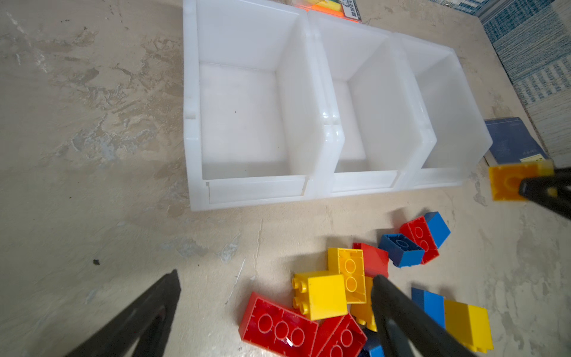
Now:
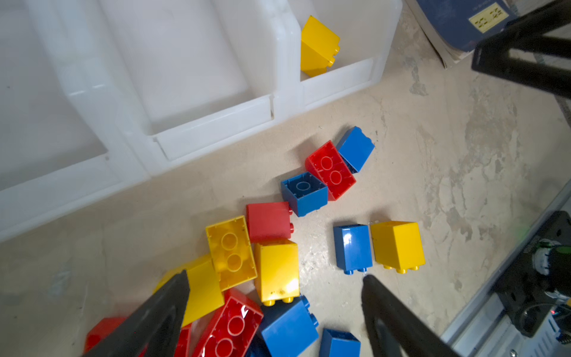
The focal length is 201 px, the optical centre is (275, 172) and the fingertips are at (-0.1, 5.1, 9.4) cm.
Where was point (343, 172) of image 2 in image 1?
[429, 244]
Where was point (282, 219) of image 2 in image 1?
[382, 264]
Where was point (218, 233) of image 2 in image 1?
[344, 256]
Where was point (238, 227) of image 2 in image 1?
[357, 257]
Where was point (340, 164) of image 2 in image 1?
[428, 236]
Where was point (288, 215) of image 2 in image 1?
[387, 263]
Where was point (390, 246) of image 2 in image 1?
[464, 322]
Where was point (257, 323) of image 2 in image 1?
[362, 342]
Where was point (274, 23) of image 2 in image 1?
[421, 132]
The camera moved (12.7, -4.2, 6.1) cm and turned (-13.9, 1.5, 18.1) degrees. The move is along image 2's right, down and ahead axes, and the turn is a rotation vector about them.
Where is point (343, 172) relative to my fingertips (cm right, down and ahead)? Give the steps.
In image 1: (429, 244)
Lens distortion: small
With the camera's turn undone = (429, 244) rotated by (13.9, -1.5, -18.1) degrees = (424, 145)
Shift in x = 424 − 343 = 81 px
Pixels from centre = 424 − 275 = 149 px
Depth = (focal length × move right − pixels from centre × move ahead) ÷ shift = (201 × 12.7 − 149 × 6.1) ÷ 81 = (2552.7 − 908.9) ÷ 81 = 1643.8 ÷ 81 = 20.3 cm
Right of the camera = (x − centre x) × depth ÷ focal length = (343 − 275) × 20.3 ÷ 201 = 6.9 cm
Down from the camera = (y − centre y) × depth ÷ focal length = (172 − 172) × 20.3 ÷ 201 = 0.0 cm
Offset = (right, down, depth) − fingertips = (6.9, 0.0, 20.3) − (-0.1, 5.1, 9.4) = (7.0, -5.1, 10.9) cm
Between the fingers? no
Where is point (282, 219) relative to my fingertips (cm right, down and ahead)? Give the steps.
In image 1: (382, 264)
Lens distortion: small
With the camera's turn undone = (382, 264) rotated by (13.9, -1.5, -18.1) degrees = (384, 177)
Shift in x = 384 − 282 = 102 px
Pixels from centre = 384 − 275 = 109 px
Depth = (focal length × move right − pixels from centre × move ahead) ÷ shift = (201 × 12.7 − 109 × 6.1) ÷ 102 = (2552.7 − 664.9) ÷ 102 = 1887.8 ÷ 102 = 18.5 cm
Right of the camera ≈ 0.6 cm
Down from the camera ≈ 4.0 cm
Offset = (right, down, depth) − fingertips = (0.6, 4.0, 18.5) − (-0.1, 5.1, 9.4) = (0.7, -1.1, 9.1) cm
Between the fingers? no
